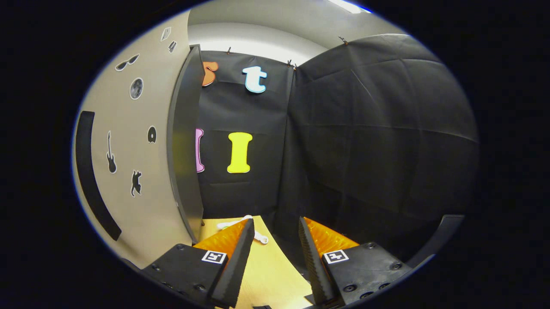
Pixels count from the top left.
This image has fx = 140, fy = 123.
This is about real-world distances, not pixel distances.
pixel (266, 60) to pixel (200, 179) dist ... 116.9 cm
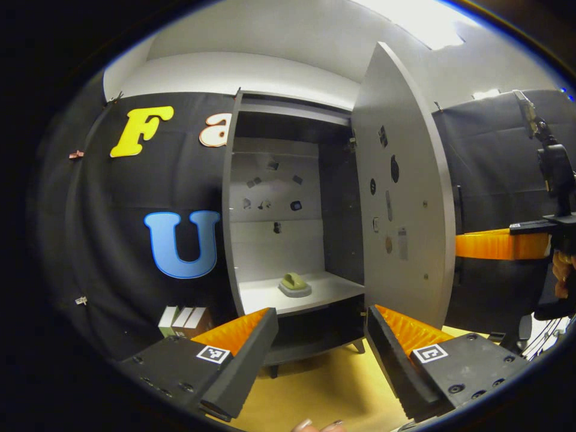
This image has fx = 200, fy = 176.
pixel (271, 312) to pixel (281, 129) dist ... 64.7 cm
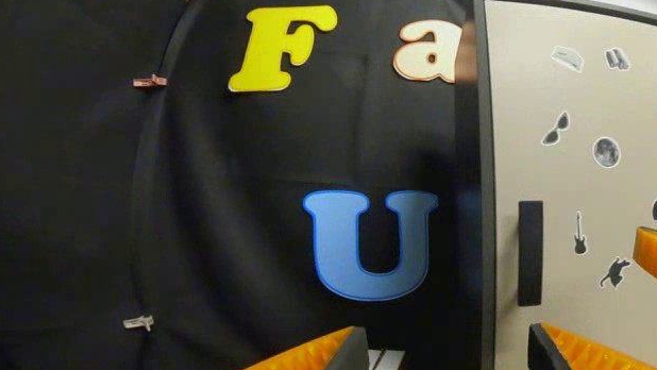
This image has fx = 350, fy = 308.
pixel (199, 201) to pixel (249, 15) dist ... 61.9 cm
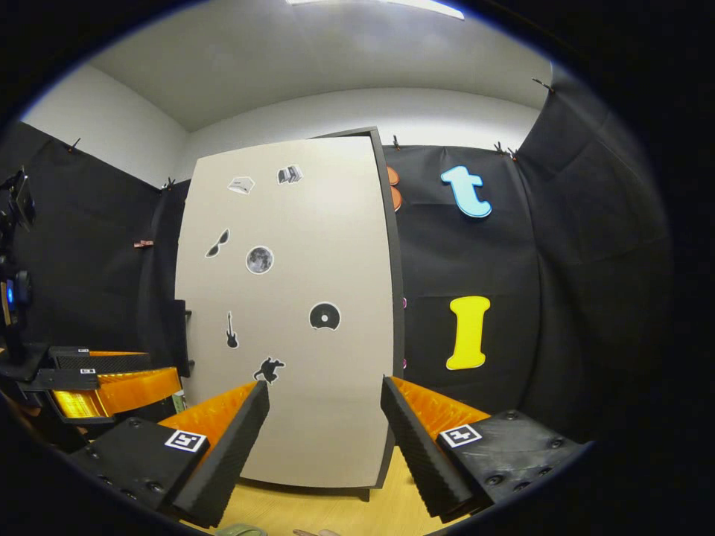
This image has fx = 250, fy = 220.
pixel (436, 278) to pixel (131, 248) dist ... 146.6 cm
